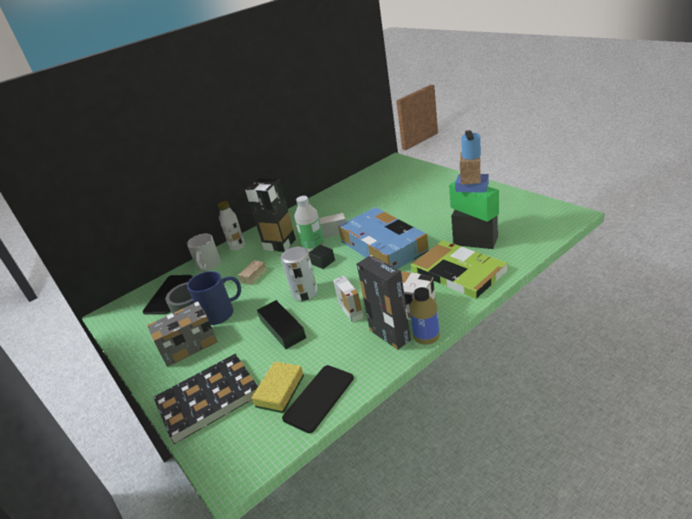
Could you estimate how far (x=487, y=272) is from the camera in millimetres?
1211

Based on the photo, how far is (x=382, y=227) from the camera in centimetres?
139.3

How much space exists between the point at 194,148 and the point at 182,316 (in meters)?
0.494

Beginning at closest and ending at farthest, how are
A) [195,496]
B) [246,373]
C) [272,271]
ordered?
[246,373] → [272,271] → [195,496]

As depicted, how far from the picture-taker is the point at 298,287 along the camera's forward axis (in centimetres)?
125.2

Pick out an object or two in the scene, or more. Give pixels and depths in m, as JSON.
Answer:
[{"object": "block", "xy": [476, 202], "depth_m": 1.264}, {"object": "box", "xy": [271, 214], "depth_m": 1.415}, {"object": "phone", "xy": [317, 399], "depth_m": 1.008}]

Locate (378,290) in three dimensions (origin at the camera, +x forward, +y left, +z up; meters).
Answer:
(1.031, -0.064, -0.060)

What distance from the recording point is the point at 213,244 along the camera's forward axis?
1.456 metres

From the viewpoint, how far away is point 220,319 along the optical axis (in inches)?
49.57

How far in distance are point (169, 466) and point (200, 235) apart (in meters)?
0.796

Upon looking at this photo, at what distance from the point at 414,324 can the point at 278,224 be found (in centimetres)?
53.6

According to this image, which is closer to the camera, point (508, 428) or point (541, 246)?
point (541, 246)

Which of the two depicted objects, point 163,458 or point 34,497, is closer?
point 34,497

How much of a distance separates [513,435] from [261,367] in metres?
0.888

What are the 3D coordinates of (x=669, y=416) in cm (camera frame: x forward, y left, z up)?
(155.6, -95.6, -46.5)

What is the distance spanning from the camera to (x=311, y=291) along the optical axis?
4.168 feet

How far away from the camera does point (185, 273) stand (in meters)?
1.478

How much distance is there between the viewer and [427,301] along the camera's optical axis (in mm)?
1043
